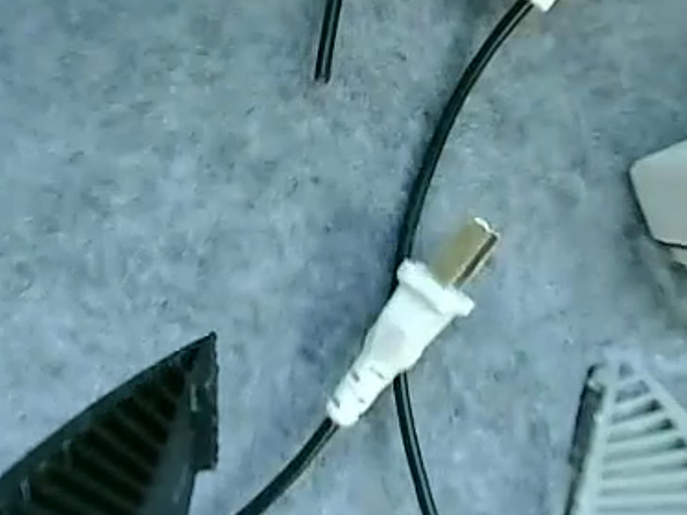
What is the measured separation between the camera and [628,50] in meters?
0.202

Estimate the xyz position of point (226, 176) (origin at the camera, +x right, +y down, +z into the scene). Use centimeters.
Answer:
(-2.6, -1.8, 18.4)

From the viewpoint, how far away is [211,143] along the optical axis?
183 mm

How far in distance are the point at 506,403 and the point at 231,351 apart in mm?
66

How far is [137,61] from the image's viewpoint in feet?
0.588

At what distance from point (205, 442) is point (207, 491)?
7.3 cm

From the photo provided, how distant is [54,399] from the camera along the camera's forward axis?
180 millimetres

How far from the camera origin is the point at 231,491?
0.621 ft

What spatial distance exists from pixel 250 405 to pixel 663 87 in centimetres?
12.2

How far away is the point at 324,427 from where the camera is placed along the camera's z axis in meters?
0.190

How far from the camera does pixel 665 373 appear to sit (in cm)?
20.8

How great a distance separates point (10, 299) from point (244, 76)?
7.1 centimetres

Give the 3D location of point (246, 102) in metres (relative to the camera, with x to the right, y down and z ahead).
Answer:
(-0.022, -0.035, 0.184)

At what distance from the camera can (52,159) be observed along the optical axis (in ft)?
0.580

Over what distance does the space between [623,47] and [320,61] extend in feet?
0.237

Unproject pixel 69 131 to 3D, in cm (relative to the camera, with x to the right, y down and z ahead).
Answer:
(-6.0, -2.7, 17.7)

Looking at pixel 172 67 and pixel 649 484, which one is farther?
pixel 172 67

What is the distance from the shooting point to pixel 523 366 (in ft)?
0.658

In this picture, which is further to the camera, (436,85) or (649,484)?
(436,85)

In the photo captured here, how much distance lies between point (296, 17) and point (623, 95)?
7.9cm
